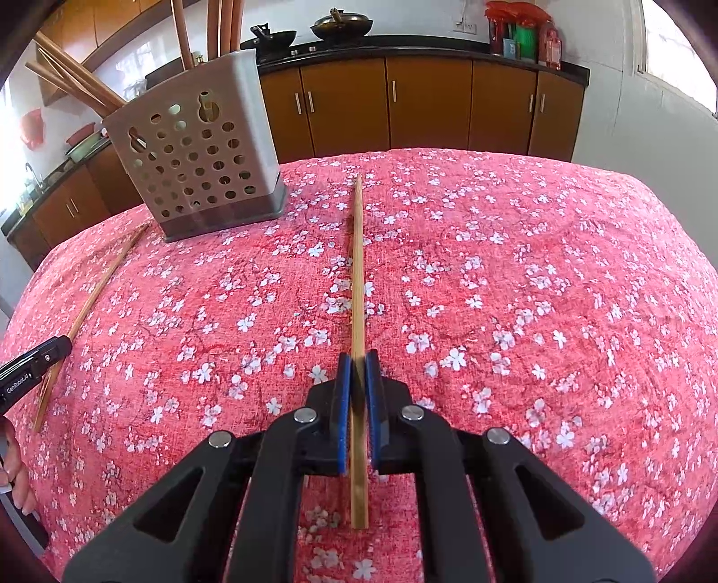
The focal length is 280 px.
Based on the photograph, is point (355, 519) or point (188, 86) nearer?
point (355, 519)

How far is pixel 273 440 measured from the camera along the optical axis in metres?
0.062

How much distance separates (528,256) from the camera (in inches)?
6.60

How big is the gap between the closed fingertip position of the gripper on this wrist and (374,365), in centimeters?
2.8

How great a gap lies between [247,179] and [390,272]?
134 mm

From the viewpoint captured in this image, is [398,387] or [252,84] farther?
[252,84]

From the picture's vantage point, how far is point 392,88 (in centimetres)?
100.1

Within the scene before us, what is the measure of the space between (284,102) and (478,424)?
136.1cm

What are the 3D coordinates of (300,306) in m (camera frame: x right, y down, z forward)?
(-0.033, 0.009, 0.157)

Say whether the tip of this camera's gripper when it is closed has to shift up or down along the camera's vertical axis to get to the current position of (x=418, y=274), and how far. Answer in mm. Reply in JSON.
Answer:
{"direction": "up", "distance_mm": 47}

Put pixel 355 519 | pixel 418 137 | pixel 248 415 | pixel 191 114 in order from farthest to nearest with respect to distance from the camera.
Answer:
1. pixel 418 137
2. pixel 191 114
3. pixel 248 415
4. pixel 355 519

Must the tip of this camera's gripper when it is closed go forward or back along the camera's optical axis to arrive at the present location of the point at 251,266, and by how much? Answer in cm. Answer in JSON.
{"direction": "forward", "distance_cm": 5.3}

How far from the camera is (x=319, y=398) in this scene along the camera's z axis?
8.8 centimetres

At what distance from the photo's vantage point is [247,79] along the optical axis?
0.137 meters

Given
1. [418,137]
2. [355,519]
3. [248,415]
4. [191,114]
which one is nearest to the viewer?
[355,519]

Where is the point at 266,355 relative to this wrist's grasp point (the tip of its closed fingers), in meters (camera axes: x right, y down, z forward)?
(-0.049, -0.003, 0.007)

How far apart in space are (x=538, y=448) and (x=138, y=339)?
244mm

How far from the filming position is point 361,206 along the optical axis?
8.33 inches

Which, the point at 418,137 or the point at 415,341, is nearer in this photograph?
the point at 415,341

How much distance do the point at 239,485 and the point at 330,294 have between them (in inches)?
4.65

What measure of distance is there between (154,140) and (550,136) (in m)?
1.746

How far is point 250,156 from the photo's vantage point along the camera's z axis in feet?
0.583

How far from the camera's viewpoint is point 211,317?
0.155 m

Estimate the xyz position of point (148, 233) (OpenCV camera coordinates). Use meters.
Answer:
(-0.237, -0.065, 0.241)

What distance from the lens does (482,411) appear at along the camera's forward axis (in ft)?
0.349

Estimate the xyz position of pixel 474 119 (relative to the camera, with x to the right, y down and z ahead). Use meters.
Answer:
(0.577, -0.859, 1.097)

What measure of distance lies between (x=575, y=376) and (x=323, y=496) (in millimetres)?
134
